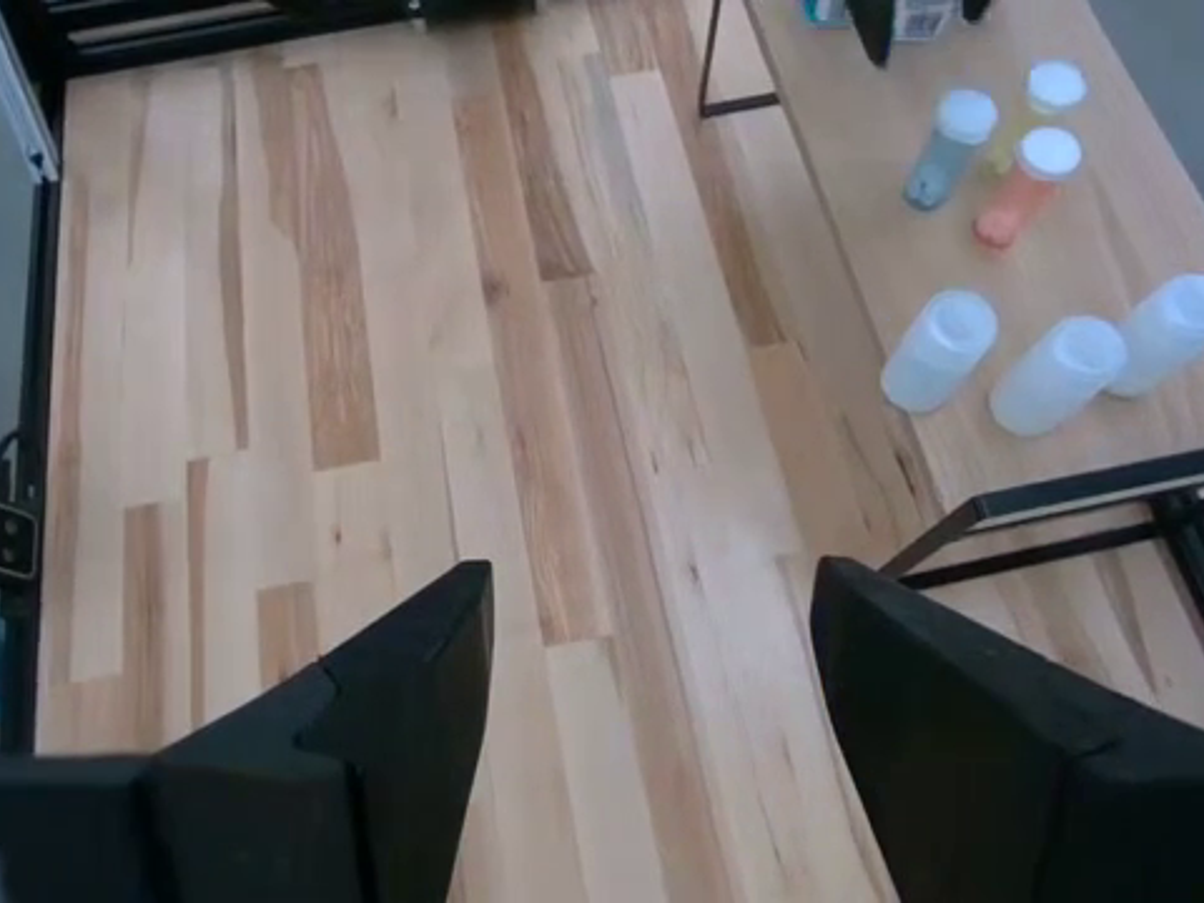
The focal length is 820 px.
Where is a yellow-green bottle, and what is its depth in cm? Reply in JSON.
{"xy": [1057, 86], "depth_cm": 39.3}
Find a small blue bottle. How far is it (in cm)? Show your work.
Location: (966, 111)
Opposite edges: (927, 210), (977, 92)
Span in the image = sqrt((977 - 927)**2 + (210 - 92)**2) = 128 px
Physical span ~ 6.4 cm
Distance = focal length * physical span / span in the image = 820 * 6.4 / 128 = 41.0 cm
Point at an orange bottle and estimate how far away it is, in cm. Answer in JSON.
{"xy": [1052, 151], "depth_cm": 38.0}
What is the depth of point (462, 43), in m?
0.702
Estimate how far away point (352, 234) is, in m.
0.631
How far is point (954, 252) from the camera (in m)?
0.433
